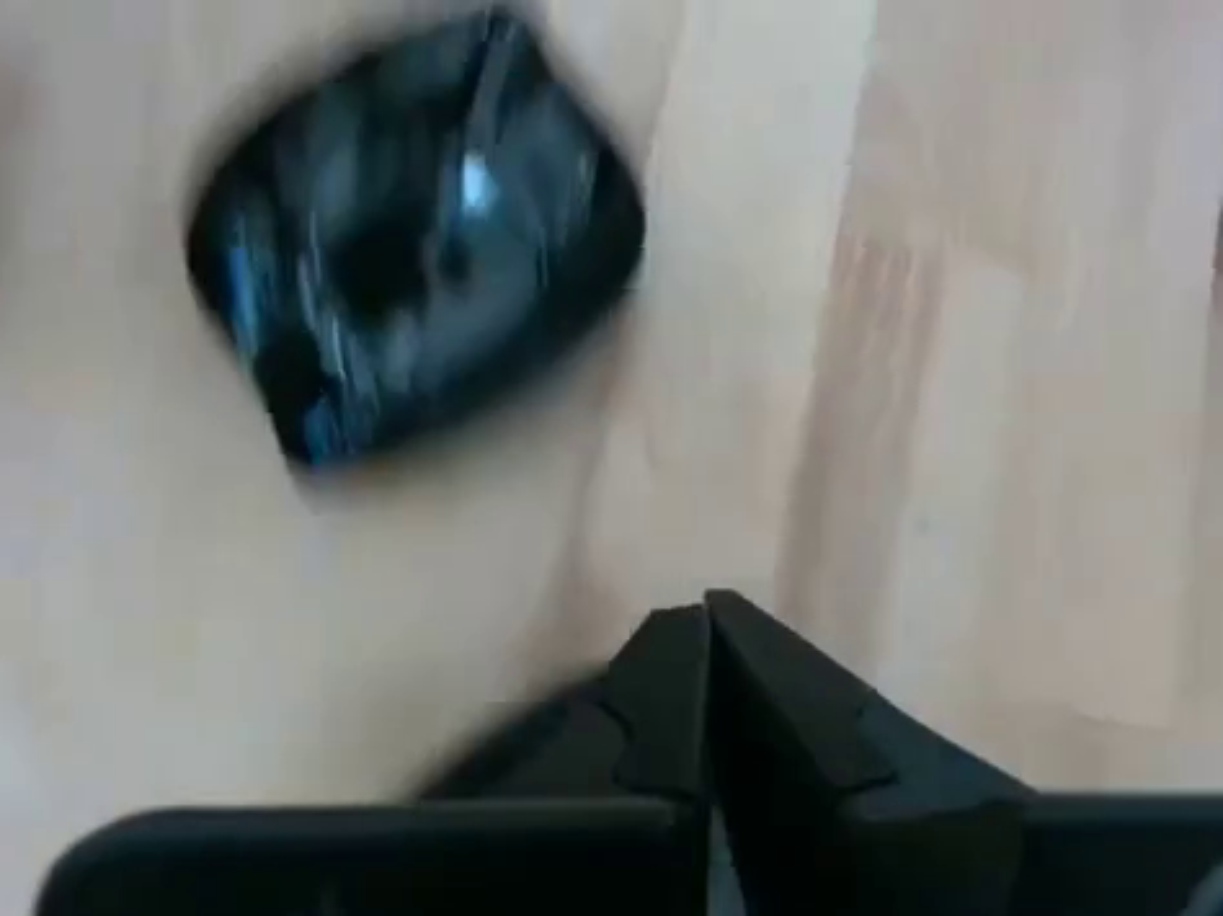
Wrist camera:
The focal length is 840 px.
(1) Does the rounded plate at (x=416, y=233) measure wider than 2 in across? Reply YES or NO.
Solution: YES
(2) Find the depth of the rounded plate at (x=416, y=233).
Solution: ~14.9 cm
